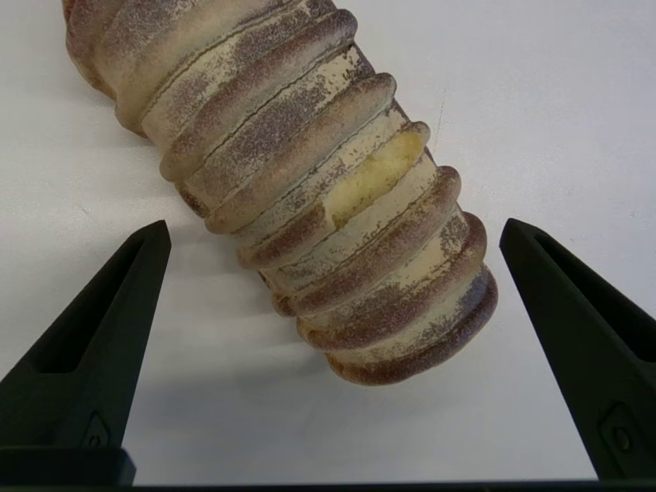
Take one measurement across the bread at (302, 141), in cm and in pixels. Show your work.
Physical size: about 6.2 cm
Opposite edges: (204, 221), (386, 74)
Size in pixels = sqrt((386 - 204)^2 + (221 - 74)^2) = 234 px
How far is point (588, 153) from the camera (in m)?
0.189
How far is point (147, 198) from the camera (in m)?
0.140
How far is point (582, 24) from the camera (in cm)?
19.0
